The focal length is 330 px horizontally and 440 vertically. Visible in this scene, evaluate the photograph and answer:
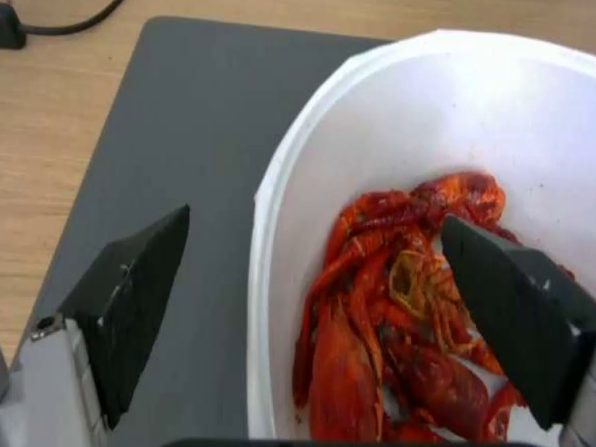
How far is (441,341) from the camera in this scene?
16.1 centimetres

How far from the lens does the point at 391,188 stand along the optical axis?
0.196 meters

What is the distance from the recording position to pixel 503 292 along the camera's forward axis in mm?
95

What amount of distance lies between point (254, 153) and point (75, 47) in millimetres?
202

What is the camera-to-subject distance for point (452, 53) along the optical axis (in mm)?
173

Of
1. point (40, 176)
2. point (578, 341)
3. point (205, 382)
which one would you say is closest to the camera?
point (578, 341)

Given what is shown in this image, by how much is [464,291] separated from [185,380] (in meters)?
0.141

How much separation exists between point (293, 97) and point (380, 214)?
0.141 m

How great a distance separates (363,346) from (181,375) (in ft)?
0.325

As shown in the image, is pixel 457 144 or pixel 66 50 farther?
pixel 66 50

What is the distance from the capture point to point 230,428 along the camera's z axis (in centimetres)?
16.7

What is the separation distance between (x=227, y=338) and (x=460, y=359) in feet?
0.408

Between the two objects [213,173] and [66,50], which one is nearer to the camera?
[213,173]

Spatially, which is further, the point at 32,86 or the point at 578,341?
the point at 32,86

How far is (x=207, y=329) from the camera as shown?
19.0 centimetres

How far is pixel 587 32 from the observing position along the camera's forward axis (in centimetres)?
39.5

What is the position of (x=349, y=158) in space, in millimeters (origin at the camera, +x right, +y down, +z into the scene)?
(27, -26, 175)

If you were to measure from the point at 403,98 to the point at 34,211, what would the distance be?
0.243 metres

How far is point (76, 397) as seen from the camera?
6.1 centimetres

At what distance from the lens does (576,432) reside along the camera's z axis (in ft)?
0.247

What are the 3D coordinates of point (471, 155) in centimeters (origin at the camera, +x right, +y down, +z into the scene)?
(10.2, -3.0, 19.6)

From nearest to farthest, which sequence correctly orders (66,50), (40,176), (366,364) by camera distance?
(366,364)
(40,176)
(66,50)

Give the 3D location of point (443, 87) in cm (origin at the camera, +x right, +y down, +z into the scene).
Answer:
(7.8, -5.5, 17.9)
